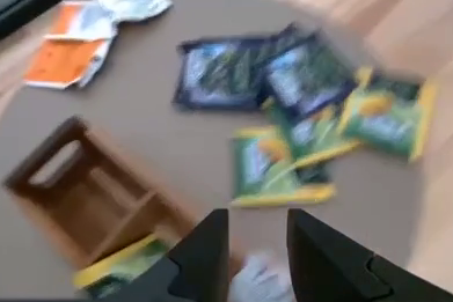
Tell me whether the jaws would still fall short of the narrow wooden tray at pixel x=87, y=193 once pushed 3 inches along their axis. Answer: Yes.
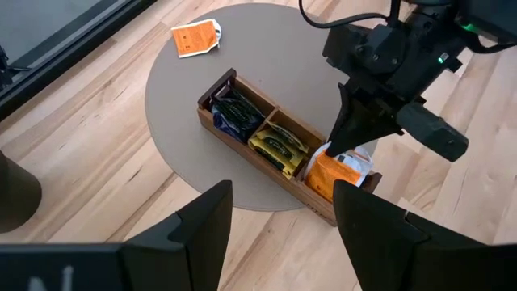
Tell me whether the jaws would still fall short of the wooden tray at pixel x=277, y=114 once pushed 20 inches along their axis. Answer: No.
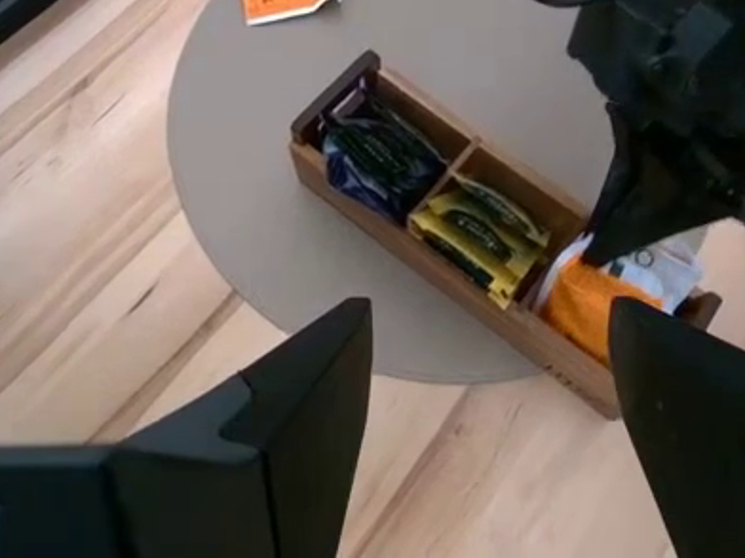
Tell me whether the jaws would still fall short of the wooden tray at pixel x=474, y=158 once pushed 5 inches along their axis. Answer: Yes.
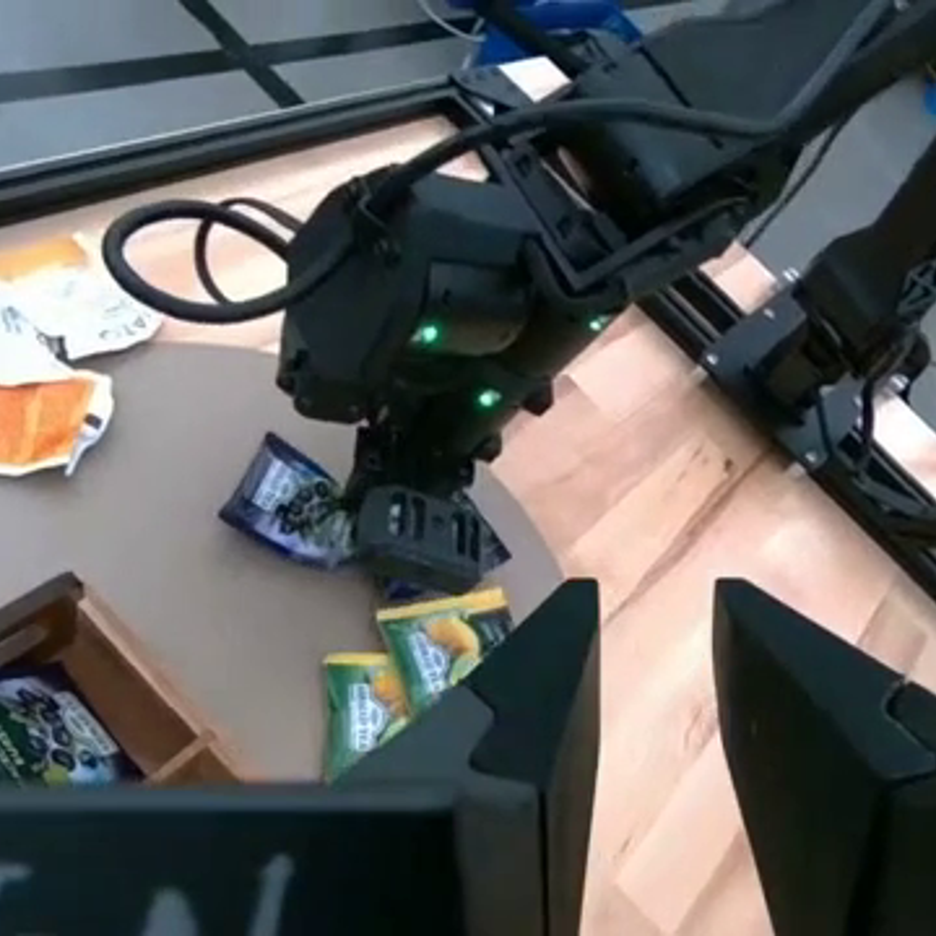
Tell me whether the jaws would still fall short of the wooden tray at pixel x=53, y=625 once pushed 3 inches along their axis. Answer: Yes.
